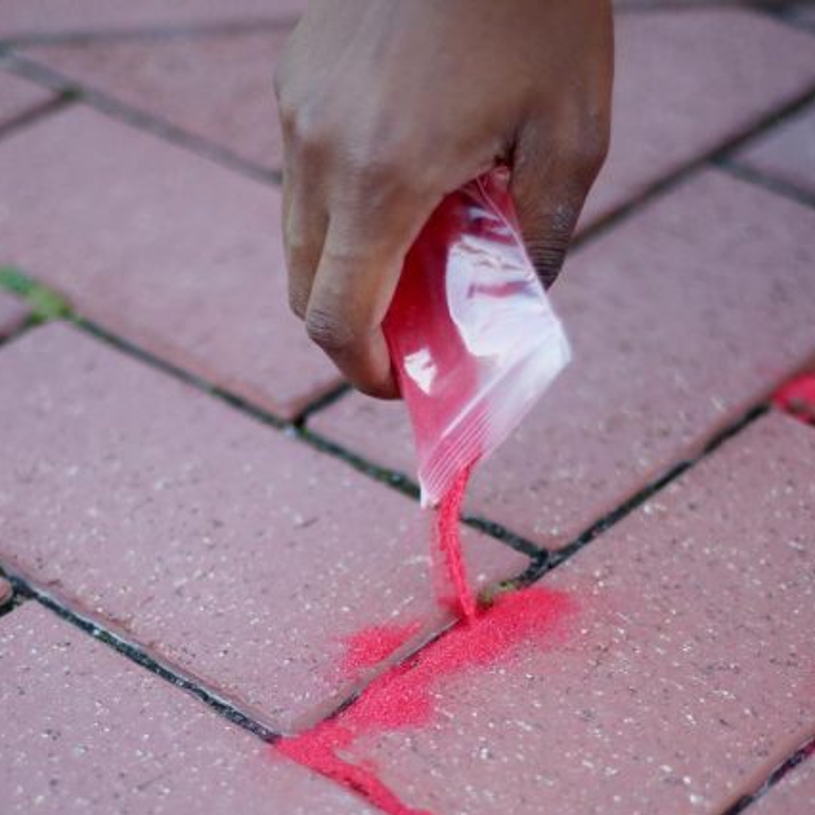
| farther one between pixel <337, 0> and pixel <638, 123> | pixel <638, 123> |
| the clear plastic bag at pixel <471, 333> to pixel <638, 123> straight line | 12.8 in |
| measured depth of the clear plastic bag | 26.2 in |
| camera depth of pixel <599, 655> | 28.9 in |
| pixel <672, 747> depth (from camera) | 27.8 in |
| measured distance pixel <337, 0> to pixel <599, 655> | 7.7 in |
